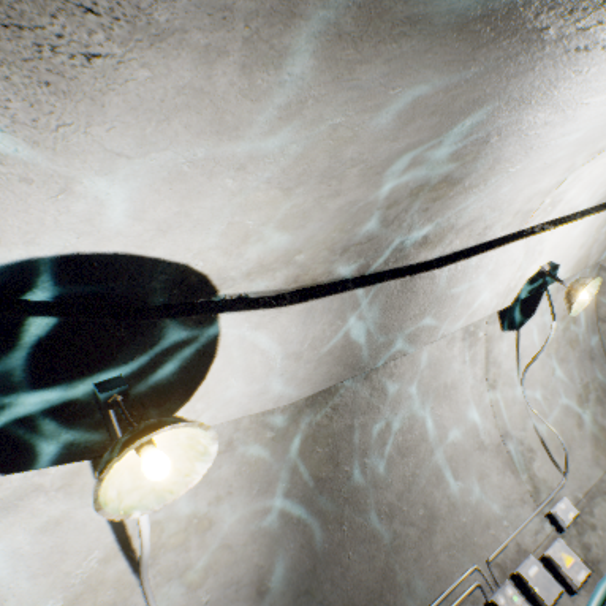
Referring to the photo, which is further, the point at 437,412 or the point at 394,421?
the point at 437,412

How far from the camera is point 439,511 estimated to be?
14.5ft

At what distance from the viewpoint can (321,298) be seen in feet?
9.46

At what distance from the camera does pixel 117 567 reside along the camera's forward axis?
2.85 meters

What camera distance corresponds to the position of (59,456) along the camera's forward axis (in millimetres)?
2394

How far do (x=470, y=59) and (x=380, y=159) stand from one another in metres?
0.75

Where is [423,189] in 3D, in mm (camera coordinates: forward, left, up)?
(2605, -641, 597)

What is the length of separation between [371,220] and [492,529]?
138 inches

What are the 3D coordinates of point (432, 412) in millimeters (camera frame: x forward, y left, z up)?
(4546, -1215, -1012)

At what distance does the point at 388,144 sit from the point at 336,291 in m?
1.19

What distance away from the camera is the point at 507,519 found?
184 inches

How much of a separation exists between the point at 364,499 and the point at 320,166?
119 inches

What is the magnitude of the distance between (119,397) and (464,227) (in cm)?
246

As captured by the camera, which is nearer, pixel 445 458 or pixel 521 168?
pixel 521 168

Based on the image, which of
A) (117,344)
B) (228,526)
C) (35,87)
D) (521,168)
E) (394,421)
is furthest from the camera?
(394,421)

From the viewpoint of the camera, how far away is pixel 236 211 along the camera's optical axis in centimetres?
206

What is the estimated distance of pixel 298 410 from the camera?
3.56 metres

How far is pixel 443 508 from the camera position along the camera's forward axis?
445cm

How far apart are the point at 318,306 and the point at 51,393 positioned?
136 cm

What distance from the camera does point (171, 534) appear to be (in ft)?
10.0

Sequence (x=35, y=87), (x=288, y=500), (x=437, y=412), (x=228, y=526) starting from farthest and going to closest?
1. (x=437, y=412)
2. (x=288, y=500)
3. (x=228, y=526)
4. (x=35, y=87)

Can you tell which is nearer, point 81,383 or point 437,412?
point 81,383

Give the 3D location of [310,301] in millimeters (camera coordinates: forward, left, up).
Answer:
(2837, -59, 7)
